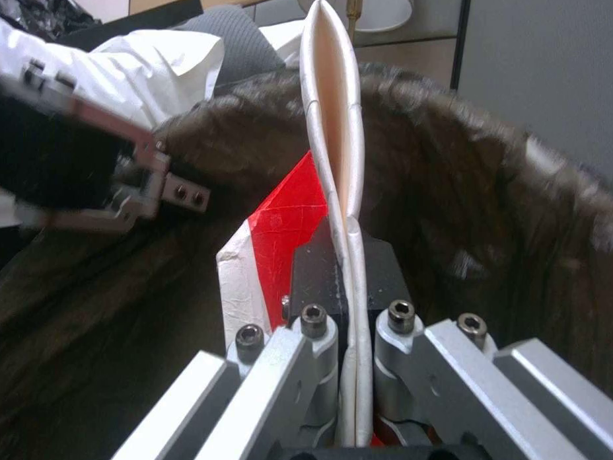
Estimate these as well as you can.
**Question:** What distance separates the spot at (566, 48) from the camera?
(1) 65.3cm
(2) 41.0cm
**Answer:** (1) 65.3cm

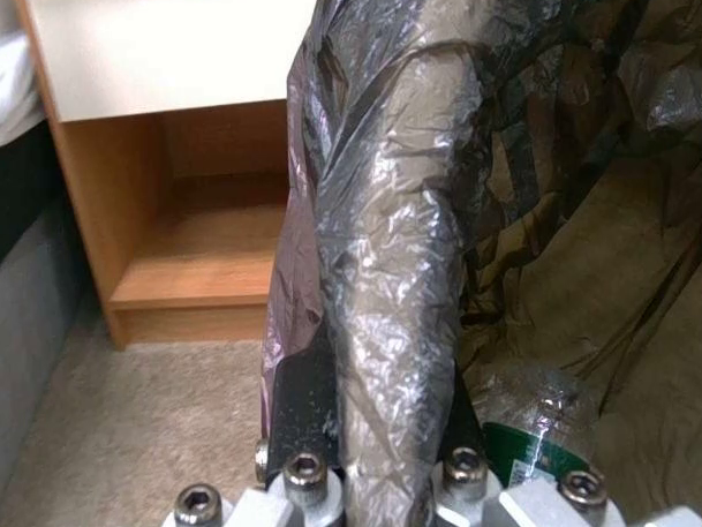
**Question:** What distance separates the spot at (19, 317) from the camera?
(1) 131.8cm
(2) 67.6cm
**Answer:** (2) 67.6cm

